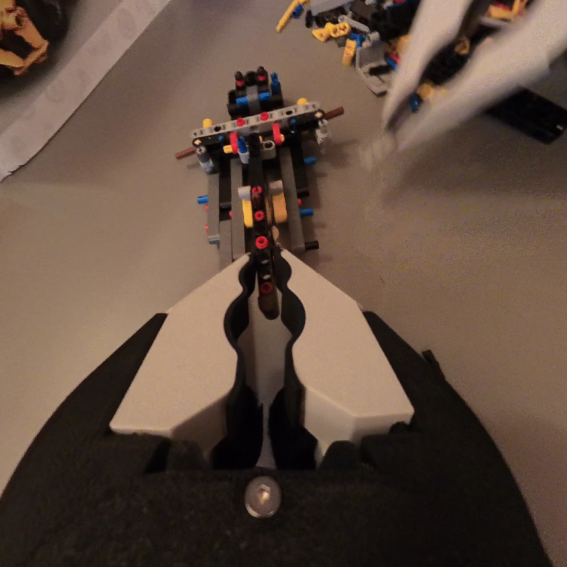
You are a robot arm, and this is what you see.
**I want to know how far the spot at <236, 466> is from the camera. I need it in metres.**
Around 0.157 metres.

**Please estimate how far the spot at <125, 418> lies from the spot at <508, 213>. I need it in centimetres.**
The distance is about 24.0 centimetres.

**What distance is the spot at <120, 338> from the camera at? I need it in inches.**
7.1 inches.

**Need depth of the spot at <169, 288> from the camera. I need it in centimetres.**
It's about 19.2 centimetres away.

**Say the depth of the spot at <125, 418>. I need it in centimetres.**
Close to 6.4 centimetres.

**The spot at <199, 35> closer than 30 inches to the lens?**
Yes

